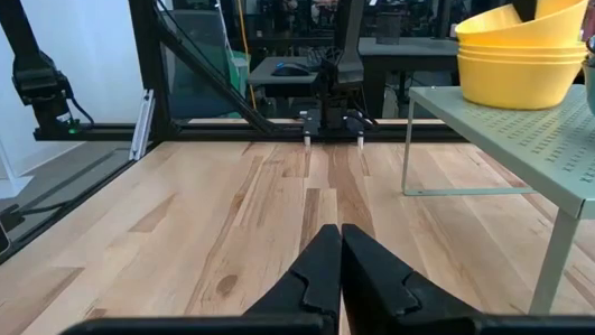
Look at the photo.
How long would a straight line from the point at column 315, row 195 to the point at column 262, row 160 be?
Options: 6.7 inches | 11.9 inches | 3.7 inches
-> 6.7 inches
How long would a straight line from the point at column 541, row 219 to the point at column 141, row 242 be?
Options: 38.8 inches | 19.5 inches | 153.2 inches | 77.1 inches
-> 19.5 inches
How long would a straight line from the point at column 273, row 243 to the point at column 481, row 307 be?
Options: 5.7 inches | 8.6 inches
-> 8.6 inches
